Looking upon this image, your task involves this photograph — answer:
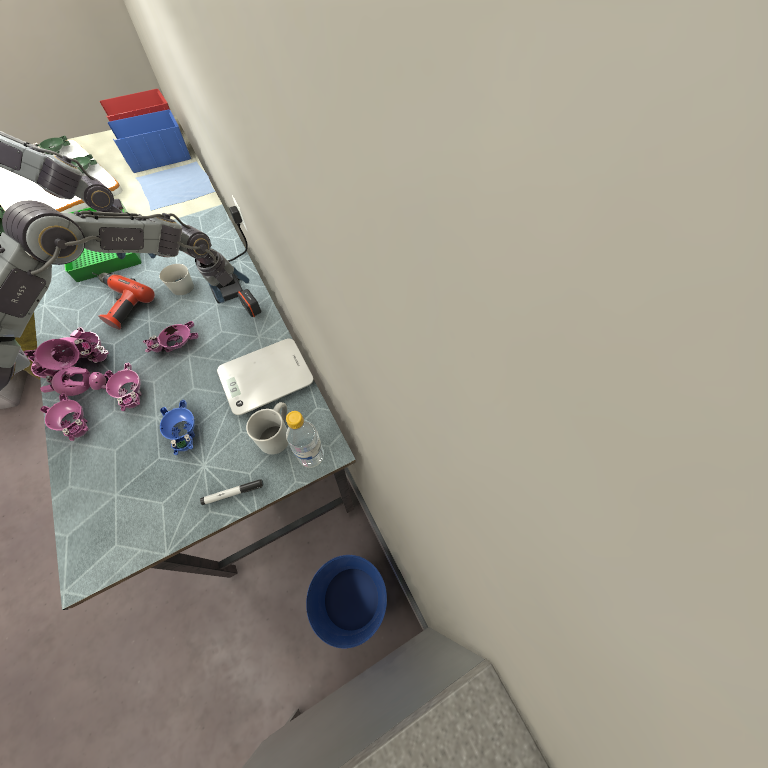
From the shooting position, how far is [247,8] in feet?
1.060

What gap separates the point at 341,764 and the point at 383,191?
0.710m

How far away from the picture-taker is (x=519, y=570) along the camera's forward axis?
298 mm

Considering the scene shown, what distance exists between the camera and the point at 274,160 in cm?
46.2

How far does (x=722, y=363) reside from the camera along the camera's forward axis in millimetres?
102

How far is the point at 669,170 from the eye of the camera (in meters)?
0.095

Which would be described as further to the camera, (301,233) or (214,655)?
(214,655)

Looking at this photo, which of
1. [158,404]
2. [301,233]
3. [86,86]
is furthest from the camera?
[86,86]

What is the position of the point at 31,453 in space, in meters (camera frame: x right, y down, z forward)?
(-1.513, 0.298, 1.562)

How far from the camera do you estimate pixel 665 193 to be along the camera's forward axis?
0.097m

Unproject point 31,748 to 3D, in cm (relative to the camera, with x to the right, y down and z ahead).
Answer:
(-106.8, 110.5, 110.4)

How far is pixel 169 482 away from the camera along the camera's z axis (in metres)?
0.841

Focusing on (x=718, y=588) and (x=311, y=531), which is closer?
(x=718, y=588)

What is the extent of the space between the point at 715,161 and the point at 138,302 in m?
1.333

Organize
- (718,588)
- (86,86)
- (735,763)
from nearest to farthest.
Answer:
(718,588) → (735,763) → (86,86)

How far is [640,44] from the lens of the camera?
3.51 inches

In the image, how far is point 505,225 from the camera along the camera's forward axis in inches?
6.06

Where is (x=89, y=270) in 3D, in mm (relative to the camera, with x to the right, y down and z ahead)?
(-920, -354, 1137)

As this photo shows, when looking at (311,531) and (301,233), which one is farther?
(311,531)

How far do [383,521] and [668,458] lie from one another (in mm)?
1037

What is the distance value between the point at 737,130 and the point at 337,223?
1.008 feet

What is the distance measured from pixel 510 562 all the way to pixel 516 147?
0.301m

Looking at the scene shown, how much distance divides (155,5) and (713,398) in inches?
53.38
